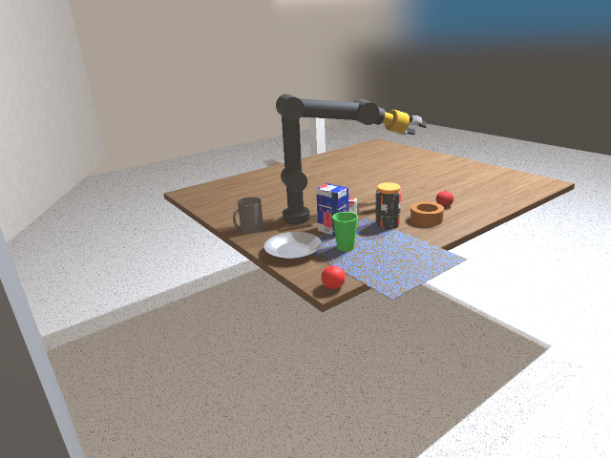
Seen from the camera, the surface at <596, 396> lies at a depth of 1.9 m.
The camera sees the plate @ <292, 244> at a depth of 1.5 m.
Between the mug @ <249, 215> and the surface at <323, 229>, the distance is 0.3 m.
